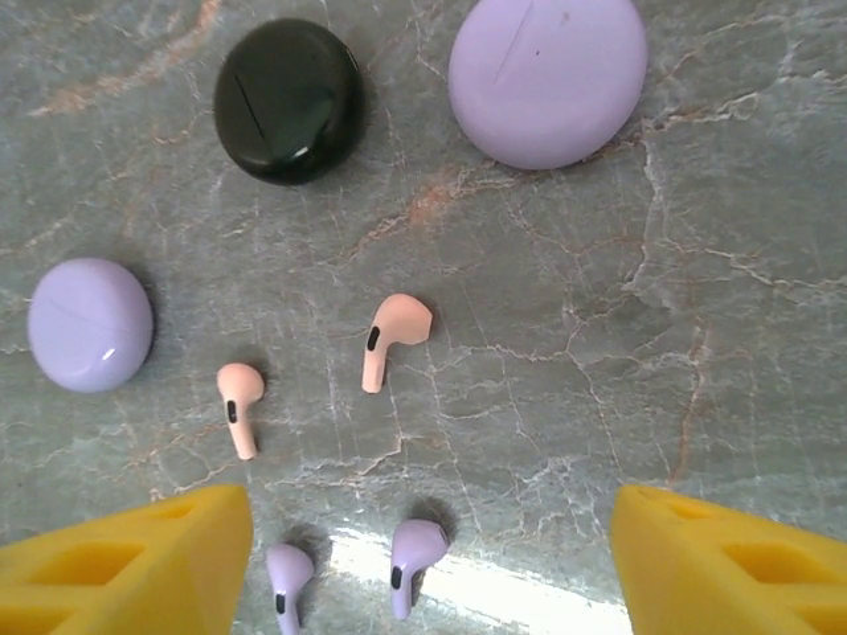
Input: Which answer, right or left, is the true side of the gripper where the smaller purple disc near column 90, row 324 sits in the camera view?
Output: left
Input: Turn this photo 90° to the right: does the smaller purple disc near column 90, row 324 end up above or below the black disc near column 289, row 99?
Output: above
Input: Does a tool sliding straight from the large purple disc near column 548, row 77 to the black disc near column 289, row 99 move toward the image's left edge?
Output: yes
